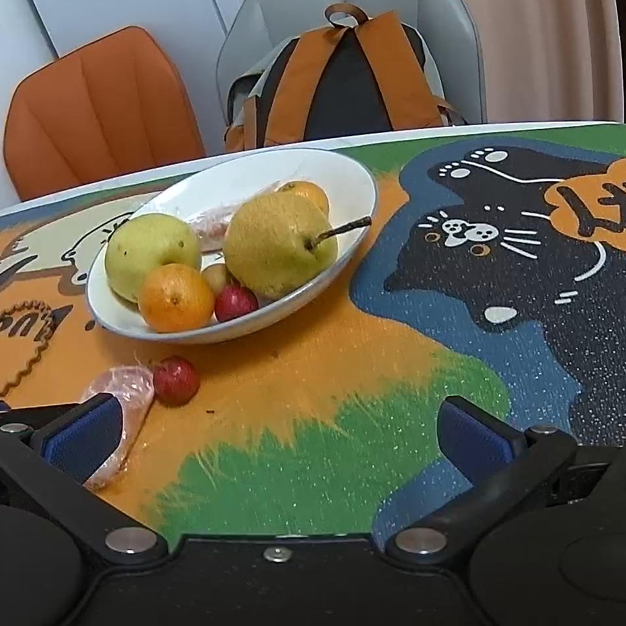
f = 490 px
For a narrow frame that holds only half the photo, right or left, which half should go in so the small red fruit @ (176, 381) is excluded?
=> Right
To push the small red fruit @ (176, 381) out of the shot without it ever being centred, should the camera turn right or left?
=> Right
